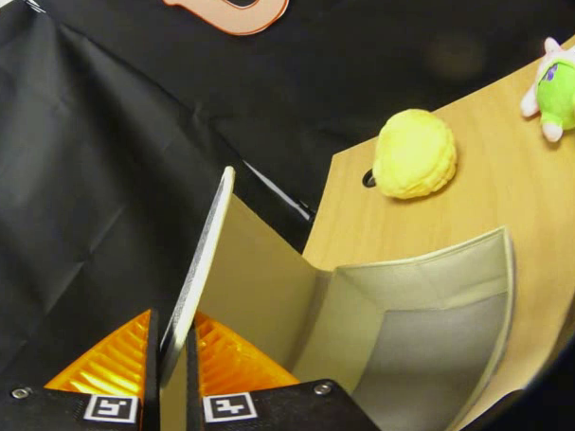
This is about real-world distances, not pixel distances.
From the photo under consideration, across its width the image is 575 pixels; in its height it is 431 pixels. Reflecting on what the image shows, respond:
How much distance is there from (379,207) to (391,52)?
15.42 inches

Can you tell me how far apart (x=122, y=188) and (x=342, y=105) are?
64.7cm

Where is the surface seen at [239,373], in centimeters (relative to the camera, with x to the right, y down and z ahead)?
(-1.0, 5.7, 8.7)

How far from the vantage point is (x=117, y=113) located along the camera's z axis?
2.558ft

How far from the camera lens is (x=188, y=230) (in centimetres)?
84.6

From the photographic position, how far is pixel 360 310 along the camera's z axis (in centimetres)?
30.9

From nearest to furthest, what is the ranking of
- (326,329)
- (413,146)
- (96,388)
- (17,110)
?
(96,388) < (326,329) < (413,146) < (17,110)

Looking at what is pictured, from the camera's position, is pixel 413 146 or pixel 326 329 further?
pixel 413 146

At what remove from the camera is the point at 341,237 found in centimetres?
63.5

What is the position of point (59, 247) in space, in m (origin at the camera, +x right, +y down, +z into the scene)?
(-0.574, 0.114, 0.642)

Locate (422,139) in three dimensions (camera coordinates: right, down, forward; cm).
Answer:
(22.6, -12.3, 45.2)

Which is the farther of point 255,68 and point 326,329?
point 255,68

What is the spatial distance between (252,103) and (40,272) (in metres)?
0.822

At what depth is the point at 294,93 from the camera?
79.5cm

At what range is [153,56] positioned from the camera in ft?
2.597

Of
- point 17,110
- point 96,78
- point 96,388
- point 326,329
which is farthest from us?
point 96,78

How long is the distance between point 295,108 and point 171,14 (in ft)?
1.525

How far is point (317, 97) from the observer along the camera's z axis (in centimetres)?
78.3

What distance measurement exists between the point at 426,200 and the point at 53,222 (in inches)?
33.75

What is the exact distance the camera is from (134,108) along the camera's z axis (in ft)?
2.607

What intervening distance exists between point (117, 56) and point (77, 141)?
16.69 inches

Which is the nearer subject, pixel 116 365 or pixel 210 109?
pixel 116 365

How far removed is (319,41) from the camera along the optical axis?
2.066 feet
